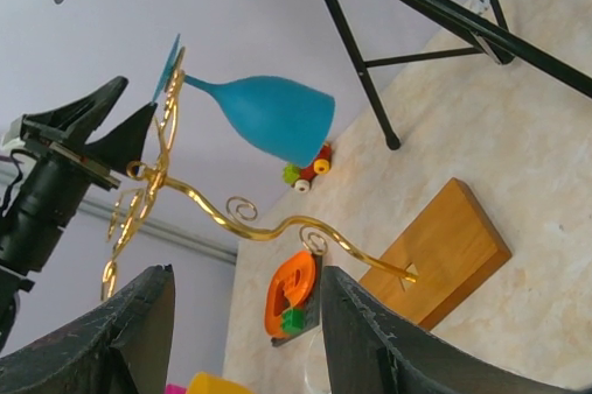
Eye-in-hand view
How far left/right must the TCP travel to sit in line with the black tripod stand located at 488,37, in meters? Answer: right 0.195
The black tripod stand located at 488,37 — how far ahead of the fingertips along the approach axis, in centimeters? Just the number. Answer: 29.3
